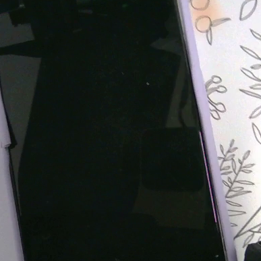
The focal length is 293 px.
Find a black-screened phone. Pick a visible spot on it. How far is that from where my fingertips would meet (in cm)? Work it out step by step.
Where the fingertips would meet: pixel (108, 257), depth ≈ 9.5 cm
Black-screened phone: pixel (112, 159), depth ≈ 11.1 cm
Ahead = object depth - fingertip depth = 11.1 - 9.5 = 1.6 cm
Right of the fingertips ≈ 0.2 cm
Down from the fingertips ≈ -3.1 cm
Distance = sqrt(ahead^2 + right^2 + down^2) = sqrt(1.6^2 + 0.2^2 + (-3.1)^2) = 3.5 cm
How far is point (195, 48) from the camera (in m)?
0.110
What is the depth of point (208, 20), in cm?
11.0
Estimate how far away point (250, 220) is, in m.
0.105
